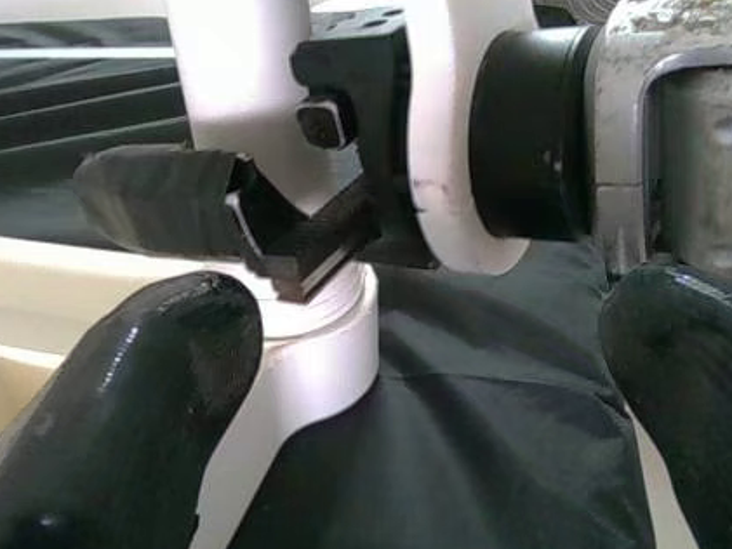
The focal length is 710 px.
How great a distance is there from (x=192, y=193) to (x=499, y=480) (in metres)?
0.132

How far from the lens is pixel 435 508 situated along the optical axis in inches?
8.24

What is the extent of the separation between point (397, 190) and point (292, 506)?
11.9 cm

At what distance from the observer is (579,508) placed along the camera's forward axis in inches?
8.09

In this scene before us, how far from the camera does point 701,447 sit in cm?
7.7

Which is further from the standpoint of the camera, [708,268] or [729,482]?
[708,268]

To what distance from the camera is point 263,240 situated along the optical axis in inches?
5.42

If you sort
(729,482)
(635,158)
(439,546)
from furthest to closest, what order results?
1. (439,546)
2. (635,158)
3. (729,482)

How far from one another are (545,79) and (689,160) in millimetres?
27

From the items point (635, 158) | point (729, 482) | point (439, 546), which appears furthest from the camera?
point (439, 546)

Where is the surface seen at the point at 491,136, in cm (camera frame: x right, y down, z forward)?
(2.2, -2.4, 12.4)

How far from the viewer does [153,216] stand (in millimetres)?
149

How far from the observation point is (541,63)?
0.123 meters

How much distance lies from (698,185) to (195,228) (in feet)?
0.304

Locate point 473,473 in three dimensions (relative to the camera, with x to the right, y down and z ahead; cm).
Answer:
(3.3, 6.1, 21.9)

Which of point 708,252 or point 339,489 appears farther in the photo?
point 339,489

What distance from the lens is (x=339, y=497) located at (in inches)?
8.47

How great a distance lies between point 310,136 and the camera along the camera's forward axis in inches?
5.62

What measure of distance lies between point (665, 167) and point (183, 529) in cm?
9.2

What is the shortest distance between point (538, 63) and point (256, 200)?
57 millimetres

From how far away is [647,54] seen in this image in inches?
4.40

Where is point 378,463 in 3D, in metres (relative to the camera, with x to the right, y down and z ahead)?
(0.004, 0.059, 0.225)

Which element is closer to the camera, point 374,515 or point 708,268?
point 708,268
